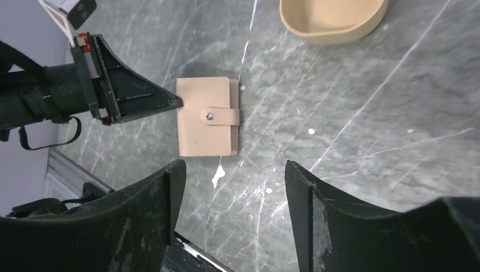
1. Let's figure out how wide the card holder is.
0.083m
